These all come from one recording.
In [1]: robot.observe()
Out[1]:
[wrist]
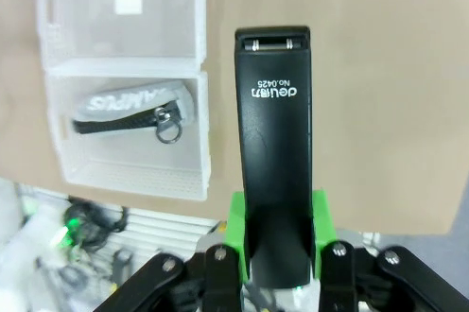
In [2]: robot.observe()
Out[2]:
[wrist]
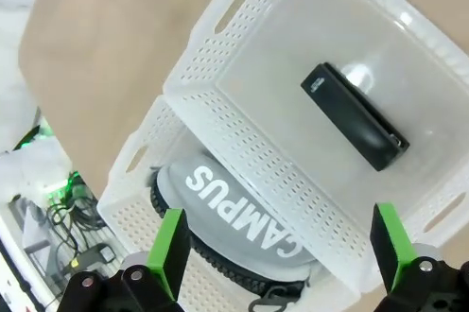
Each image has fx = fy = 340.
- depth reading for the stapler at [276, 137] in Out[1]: 4.6 inches.
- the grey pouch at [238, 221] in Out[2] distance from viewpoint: 14.2 inches.
